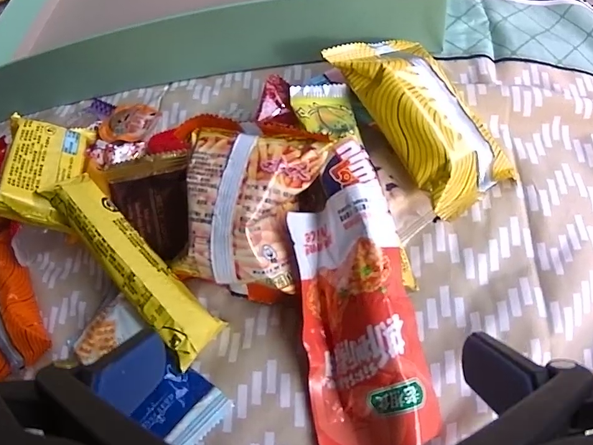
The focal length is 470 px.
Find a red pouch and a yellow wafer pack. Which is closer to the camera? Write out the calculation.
Red pouch: pixel (372, 395), depth ≈ 19.1 cm
Yellow wafer pack: pixel (46, 154), depth ≈ 25.5 cm
Comparison: 19.1 < 25.5
Closer to the camera: red pouch
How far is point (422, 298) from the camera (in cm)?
22.7
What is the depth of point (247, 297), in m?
0.236
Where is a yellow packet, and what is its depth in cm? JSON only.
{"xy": [444, 148], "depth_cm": 21.9}
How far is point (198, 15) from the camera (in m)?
0.269
